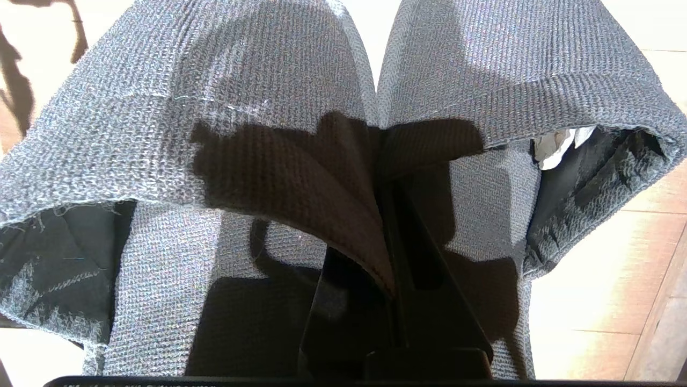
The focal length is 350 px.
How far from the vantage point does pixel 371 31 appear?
1.240ft

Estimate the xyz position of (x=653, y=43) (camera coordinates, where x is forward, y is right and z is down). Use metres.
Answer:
(0.376, 0.340, -0.167)

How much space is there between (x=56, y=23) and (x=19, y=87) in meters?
0.10

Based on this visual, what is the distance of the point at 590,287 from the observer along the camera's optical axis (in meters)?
0.45

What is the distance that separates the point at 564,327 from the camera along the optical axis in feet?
1.54

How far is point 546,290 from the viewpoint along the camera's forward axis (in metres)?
0.45

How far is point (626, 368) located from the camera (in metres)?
0.48

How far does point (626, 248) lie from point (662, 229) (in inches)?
1.76

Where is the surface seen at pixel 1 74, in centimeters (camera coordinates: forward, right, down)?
(41.7, -41.9, -14.7)

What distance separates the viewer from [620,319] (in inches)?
18.12

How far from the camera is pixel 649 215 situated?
410mm

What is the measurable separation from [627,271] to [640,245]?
1.48 inches

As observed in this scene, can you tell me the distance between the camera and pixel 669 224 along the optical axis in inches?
16.24

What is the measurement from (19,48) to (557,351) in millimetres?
796

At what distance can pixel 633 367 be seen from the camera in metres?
0.48

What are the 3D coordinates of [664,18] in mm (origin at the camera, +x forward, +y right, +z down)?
(368, 343, -190)

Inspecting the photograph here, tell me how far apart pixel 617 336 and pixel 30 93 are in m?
0.83
